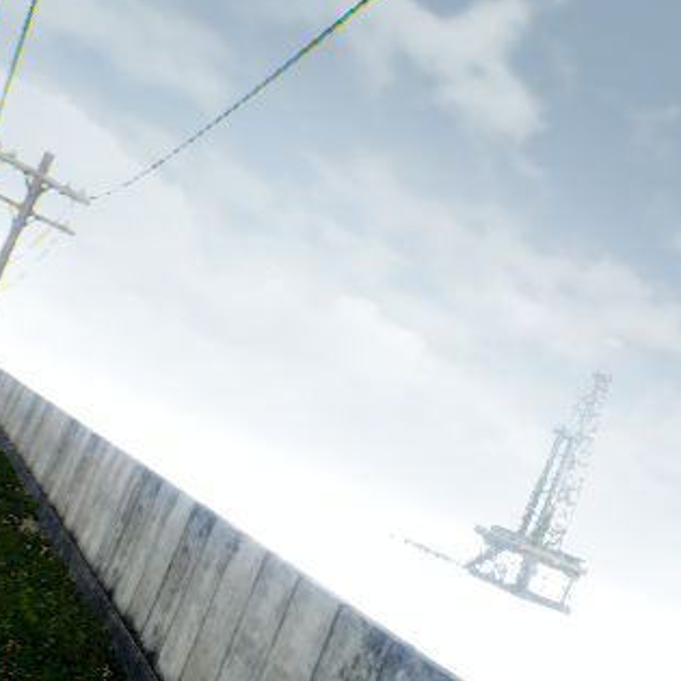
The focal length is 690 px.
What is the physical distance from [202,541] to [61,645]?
3.49 metres

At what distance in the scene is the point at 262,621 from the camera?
9669 millimetres

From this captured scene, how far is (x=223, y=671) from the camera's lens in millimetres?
9942

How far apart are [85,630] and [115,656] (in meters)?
1.24

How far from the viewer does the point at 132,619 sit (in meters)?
13.8

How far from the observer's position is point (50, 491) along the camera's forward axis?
25.1m

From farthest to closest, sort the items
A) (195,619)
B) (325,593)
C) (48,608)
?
(48,608) → (195,619) → (325,593)

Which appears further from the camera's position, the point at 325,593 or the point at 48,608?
the point at 48,608

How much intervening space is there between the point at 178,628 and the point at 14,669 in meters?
2.77

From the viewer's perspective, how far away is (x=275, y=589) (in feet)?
32.1

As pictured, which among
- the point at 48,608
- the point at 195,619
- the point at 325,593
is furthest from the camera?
the point at 48,608

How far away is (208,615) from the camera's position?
11160 millimetres

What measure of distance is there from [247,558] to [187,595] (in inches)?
82.2

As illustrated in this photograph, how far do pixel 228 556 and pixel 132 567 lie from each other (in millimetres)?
4622

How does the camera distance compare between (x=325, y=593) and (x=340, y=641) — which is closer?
(x=340, y=641)

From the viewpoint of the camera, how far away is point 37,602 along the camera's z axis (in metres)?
15.4

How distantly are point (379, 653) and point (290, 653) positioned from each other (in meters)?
1.91

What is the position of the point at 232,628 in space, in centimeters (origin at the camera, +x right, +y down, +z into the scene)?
(-166, 451, 1031)

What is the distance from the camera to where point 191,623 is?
11544 mm

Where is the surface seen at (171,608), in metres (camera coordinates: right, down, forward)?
(-3.08, 5.02, 12.47)

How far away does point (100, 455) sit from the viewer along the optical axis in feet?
70.4

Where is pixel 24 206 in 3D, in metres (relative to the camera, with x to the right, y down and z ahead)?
(-7.33, -2.85, 18.41)
